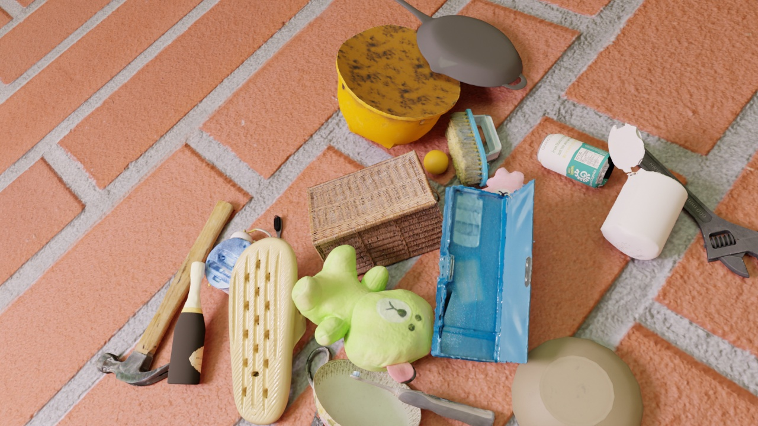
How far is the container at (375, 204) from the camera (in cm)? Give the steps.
Edges: (312, 240), (435, 197)
Real size across the line of sight ~ 19.7 cm
Size in the image = sqrt((435 - 312)**2 + (240 - 197)**2) = 130 px
Focal length ~ 540 px
Depth = focal length * real size / size in the image = 540 * 19.7 / 130 = 81.8 cm
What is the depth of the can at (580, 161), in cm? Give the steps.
Edges: (539, 146), (611, 173)
Real size across the line of sight ~ 11.3 cm
Size in the image = sqrt((611 - 539)**2 + (173 - 146)**2) = 77 px
Depth = focal length * real size / size in the image = 540 * 11.3 / 77 = 79.2 cm
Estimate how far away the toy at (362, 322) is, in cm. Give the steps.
Edges: (305, 276), (428, 354)
Real size across the line of sight ~ 19.7 cm
Size in the image = sqrt((428 - 305)**2 + (354 - 276)**2) = 146 px
Depth = focal length * real size / size in the image = 540 * 19.7 / 146 = 72.9 cm
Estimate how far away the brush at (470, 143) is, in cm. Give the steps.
Edges: (461, 111), (484, 186)
Real size across the line of sight ~ 12.4 cm
Size in the image = sqrt((484 - 461)**2 + (186 - 111)**2) = 78 px
Depth = focal length * real size / size in the image = 540 * 12.4 / 78 = 85.8 cm
